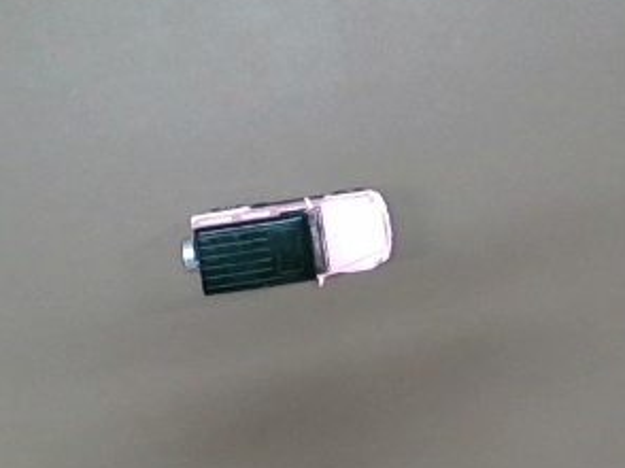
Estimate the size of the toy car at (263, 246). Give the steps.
Actual size ≈ 13.2 cm
Edge pixels: (184, 259), (390, 228)
Apparent size = √((390 − 184)² + (259 − 228)²) = 208 px
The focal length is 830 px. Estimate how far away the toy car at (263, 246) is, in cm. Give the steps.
Depth = focal length × actual size / apparent size = 830 × 13.2 / 208 = 52.7 cm
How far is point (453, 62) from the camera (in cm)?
53.6
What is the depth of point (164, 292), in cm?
55.3
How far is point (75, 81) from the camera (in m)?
0.529
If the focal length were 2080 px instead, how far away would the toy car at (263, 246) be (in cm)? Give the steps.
Depth = focal length × actual size / apparent size = 2080 × 13.2 / 208 = 132.0 cm
